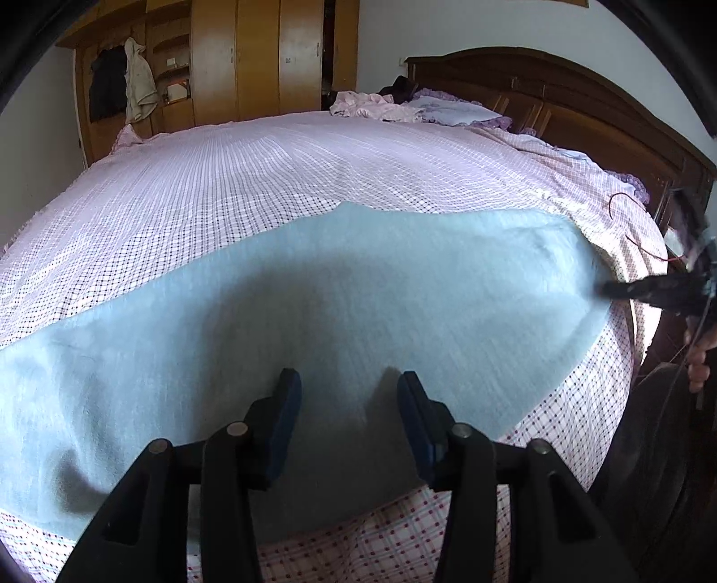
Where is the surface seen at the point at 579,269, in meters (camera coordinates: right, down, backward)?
(0.225, -0.034, -0.194)

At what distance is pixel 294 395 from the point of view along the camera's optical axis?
98 millimetres

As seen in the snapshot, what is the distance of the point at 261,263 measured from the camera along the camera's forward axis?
0.556 feet

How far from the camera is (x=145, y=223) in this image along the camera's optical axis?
228 mm

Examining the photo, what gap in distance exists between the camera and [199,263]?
170mm

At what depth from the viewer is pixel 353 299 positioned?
15.1 cm

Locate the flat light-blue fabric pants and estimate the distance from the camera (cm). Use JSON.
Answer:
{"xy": [341, 323], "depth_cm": 13.9}

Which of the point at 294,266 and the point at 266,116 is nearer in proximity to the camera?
the point at 294,266

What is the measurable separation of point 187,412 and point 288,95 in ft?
8.483

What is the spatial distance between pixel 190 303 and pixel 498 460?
167 millimetres

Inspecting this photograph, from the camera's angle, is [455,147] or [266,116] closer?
[455,147]

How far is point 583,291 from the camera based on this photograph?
17.4cm

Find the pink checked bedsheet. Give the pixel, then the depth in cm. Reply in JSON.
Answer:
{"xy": [269, 188], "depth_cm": 28.0}

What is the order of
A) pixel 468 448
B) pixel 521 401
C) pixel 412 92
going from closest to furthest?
pixel 468 448
pixel 521 401
pixel 412 92

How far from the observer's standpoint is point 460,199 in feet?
0.930

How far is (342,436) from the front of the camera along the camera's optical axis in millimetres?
99

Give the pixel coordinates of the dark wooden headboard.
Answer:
(582, 116)

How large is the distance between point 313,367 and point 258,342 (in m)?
0.030

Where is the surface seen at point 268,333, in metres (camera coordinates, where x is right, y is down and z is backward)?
(-0.040, 0.014, -0.132)

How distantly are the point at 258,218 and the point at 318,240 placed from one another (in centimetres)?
7.7
